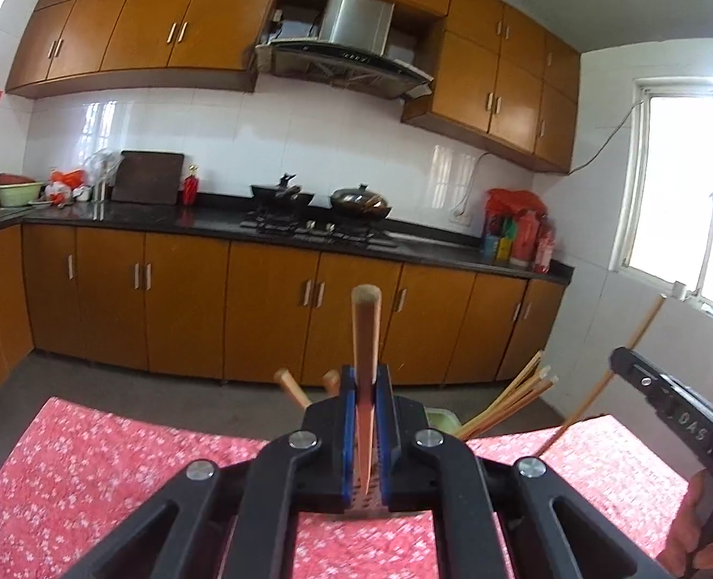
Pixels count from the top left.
The spot at pixel column 231, row 102 lies at roughly 1.6 m from the camera.
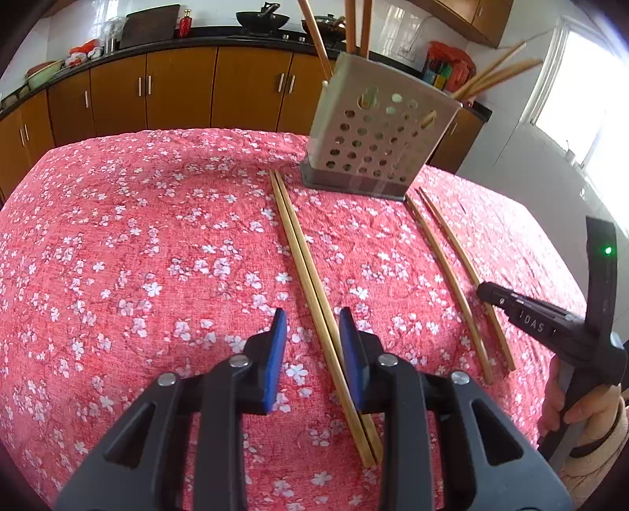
The spot at pixel column 382, row 98 lies at roughly 0.2 m from the camera.
